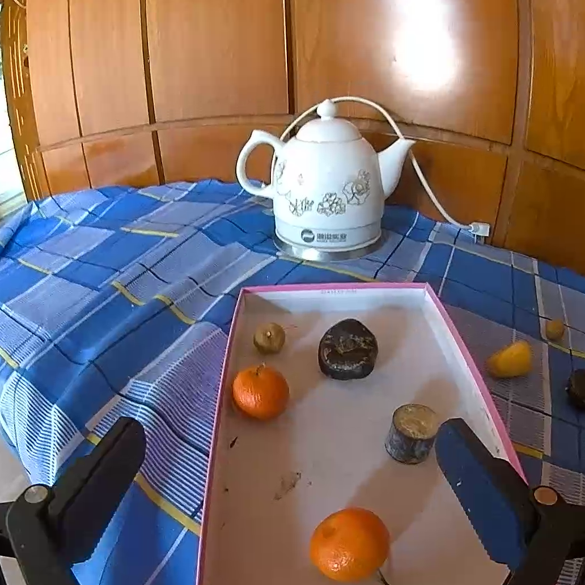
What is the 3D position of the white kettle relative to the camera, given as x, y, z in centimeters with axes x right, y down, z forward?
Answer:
[4.2, -15.0, 38.3]
